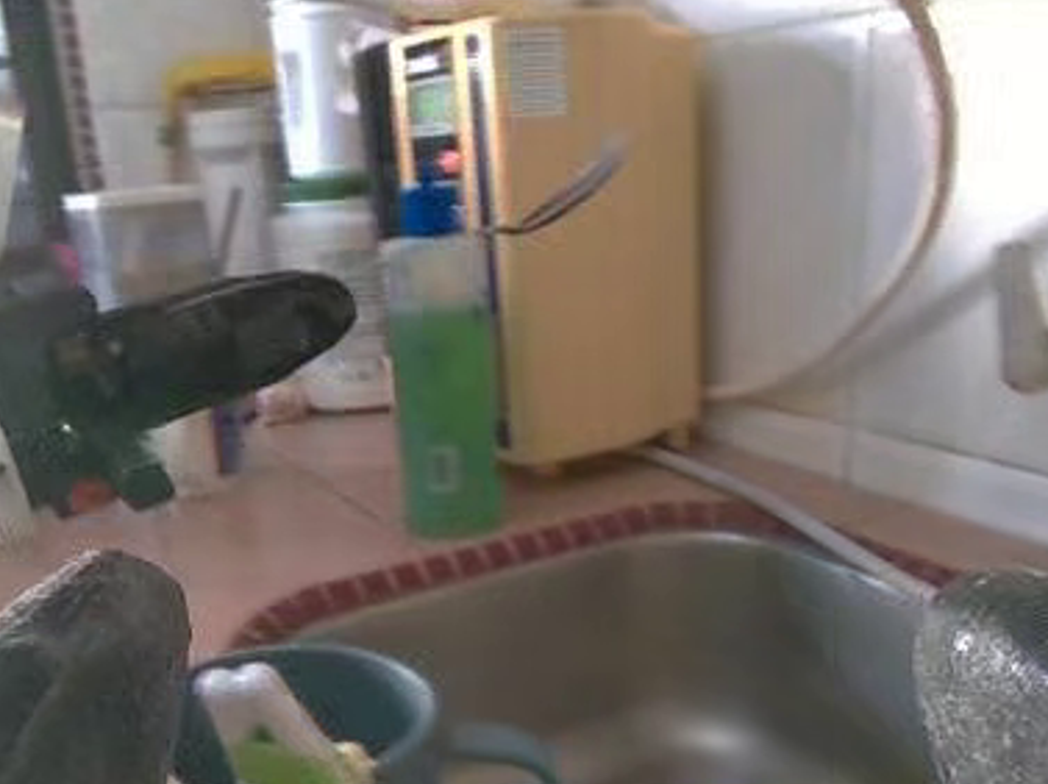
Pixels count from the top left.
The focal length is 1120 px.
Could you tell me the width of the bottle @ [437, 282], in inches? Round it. Roughly 2 in.
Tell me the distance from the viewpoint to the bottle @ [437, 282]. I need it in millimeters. Roughly 622 mm.
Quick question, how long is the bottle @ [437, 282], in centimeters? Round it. Roughly 20 cm.
